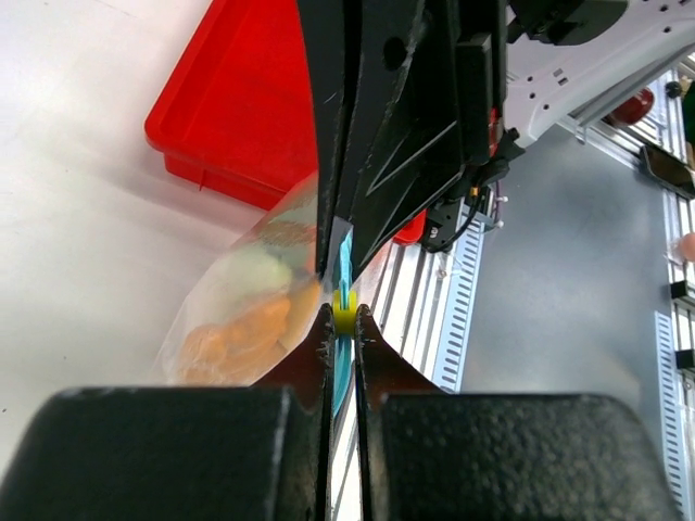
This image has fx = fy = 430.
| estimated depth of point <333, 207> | 5.8 inches |
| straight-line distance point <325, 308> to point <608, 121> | 35.0 inches |
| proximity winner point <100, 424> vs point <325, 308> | point <100, 424> |
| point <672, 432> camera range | 23.7 inches |
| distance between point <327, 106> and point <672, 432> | 28.2 inches |
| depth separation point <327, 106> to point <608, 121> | 26.1 inches |
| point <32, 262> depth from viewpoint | 15.0 inches |
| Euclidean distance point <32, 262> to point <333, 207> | 14.5 inches |
